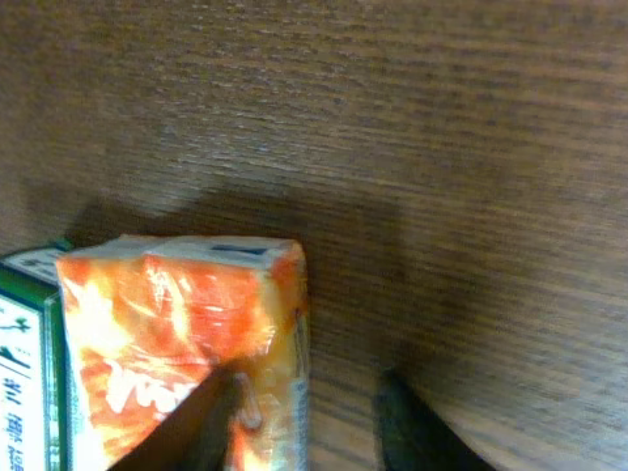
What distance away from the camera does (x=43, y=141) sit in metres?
0.126

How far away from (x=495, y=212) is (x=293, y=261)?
42 millimetres

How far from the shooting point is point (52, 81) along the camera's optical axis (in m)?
0.119

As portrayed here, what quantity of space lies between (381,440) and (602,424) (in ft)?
0.139

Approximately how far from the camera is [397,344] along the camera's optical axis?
0.312 feet

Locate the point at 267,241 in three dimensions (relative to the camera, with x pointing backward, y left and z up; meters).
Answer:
(-0.100, 0.011, -0.001)

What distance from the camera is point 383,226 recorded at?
0.091 m

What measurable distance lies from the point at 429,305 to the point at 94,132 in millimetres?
100

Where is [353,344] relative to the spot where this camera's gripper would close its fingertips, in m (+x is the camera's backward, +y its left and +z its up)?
(-0.004, -0.012, 0.009)

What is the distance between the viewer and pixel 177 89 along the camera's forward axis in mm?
104

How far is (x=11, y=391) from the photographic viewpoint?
0.368 ft

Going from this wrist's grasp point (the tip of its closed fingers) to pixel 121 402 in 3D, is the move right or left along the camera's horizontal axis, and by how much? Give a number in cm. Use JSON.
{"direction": "left", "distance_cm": 4.1}

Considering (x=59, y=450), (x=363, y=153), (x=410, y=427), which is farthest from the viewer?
(x=59, y=450)

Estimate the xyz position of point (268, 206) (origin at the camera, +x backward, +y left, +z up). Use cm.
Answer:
(-10.0, 1.1, 0.7)

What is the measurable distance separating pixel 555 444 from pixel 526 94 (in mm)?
69

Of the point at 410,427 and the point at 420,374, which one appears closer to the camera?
the point at 410,427

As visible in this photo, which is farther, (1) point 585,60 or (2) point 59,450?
(2) point 59,450

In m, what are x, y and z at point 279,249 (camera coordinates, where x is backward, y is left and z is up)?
(-0.094, 0.008, -0.003)

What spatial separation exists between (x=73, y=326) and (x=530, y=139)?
0.103 metres

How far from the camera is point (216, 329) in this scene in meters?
0.083

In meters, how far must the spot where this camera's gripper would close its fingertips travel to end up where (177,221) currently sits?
0.054

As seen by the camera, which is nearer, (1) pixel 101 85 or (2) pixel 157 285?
(2) pixel 157 285

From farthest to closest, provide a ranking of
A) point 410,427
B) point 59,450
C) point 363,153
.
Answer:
1. point 59,450
2. point 363,153
3. point 410,427

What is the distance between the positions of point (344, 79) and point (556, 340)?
0.219 ft

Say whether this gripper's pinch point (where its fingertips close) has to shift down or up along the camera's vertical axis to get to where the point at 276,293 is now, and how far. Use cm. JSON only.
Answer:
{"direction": "up", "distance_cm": 2.3}

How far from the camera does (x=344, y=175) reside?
0.092 meters

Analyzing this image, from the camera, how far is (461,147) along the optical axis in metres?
0.082
